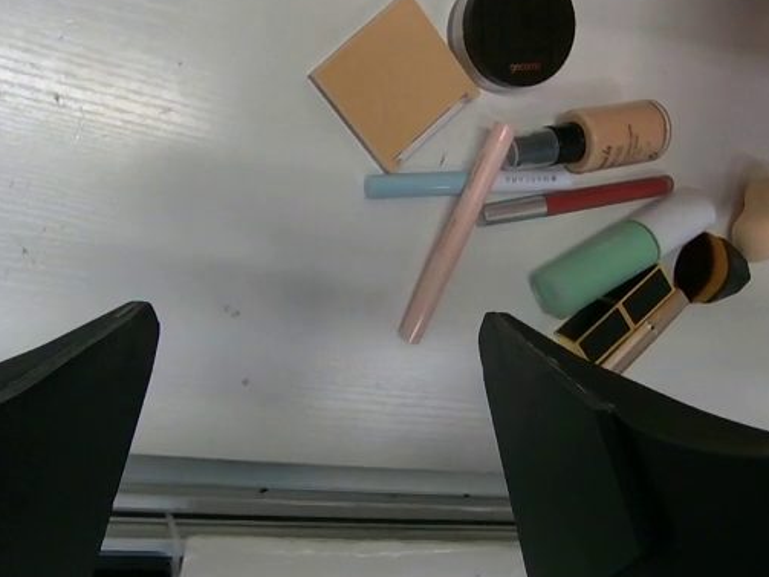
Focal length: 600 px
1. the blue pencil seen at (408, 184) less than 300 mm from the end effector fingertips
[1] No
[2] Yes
2
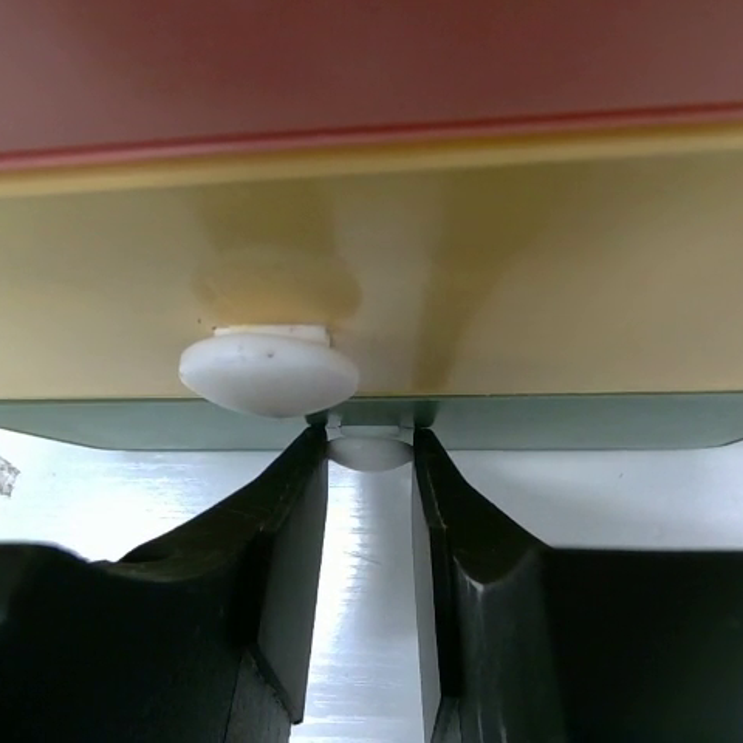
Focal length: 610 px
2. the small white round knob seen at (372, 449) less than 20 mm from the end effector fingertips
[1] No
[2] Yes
2
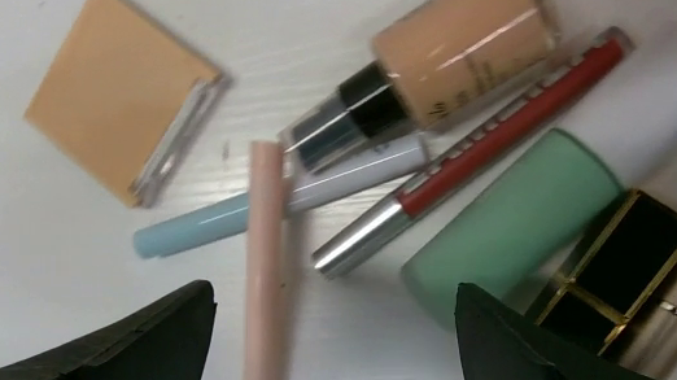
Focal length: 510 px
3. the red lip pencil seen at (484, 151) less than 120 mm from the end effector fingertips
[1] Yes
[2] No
1
